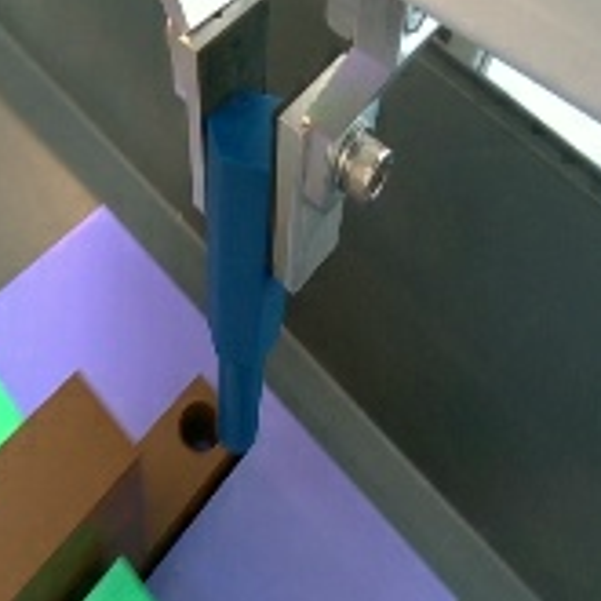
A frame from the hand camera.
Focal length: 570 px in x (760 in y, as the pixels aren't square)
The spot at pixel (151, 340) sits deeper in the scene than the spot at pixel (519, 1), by 0.201m.
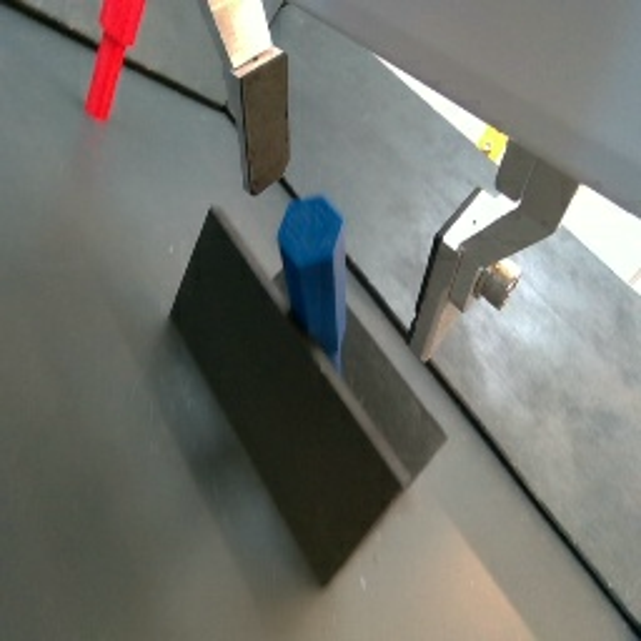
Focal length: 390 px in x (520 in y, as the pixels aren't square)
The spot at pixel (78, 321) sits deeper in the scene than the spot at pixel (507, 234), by 0.036m.
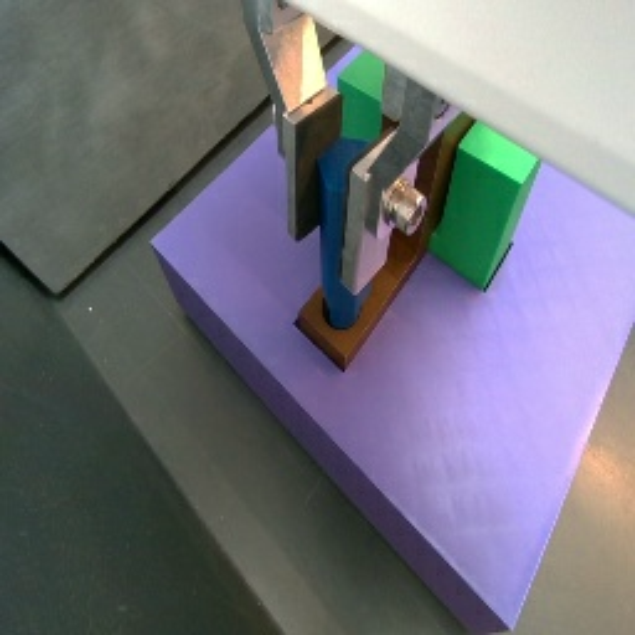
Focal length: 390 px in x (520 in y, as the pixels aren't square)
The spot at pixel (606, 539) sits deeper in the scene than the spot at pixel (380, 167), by 0.085m.
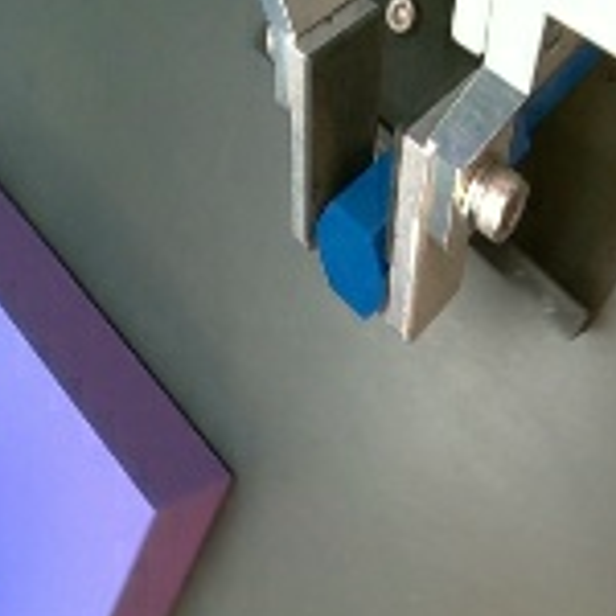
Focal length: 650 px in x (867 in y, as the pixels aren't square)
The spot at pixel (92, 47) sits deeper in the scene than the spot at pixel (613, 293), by 0.101m.
